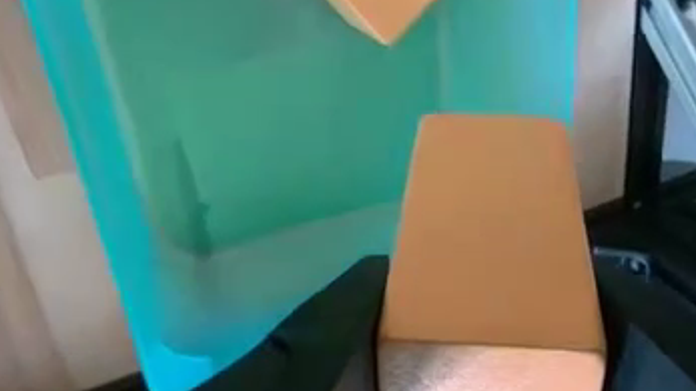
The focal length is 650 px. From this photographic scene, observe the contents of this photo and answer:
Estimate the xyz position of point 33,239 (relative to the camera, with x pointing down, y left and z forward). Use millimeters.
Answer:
(14, 98, 217)

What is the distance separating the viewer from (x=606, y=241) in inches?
10.90

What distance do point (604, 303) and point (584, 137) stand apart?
0.21 meters

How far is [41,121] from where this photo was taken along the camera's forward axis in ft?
0.66

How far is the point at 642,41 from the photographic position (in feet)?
0.87

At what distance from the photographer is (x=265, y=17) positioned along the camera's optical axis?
20.9 cm

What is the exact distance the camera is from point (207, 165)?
0.738 ft

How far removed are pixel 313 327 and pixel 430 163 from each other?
0.04 metres

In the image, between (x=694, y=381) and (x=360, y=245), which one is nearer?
(x=694, y=381)

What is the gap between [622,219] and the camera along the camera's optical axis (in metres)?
0.29

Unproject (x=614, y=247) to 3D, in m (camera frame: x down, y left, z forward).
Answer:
(0.023, -0.116, 0.272)

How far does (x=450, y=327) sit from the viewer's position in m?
0.08

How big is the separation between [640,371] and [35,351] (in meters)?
0.21

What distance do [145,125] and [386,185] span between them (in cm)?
9.0

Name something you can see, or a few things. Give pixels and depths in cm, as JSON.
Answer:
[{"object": "green tray", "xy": [241, 49], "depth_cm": 21.1}, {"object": "orange brick", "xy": [486, 243], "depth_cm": 9.4}]

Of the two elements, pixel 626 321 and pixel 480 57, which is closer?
pixel 626 321

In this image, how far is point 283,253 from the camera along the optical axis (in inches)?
9.75

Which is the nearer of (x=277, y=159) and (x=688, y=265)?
(x=277, y=159)
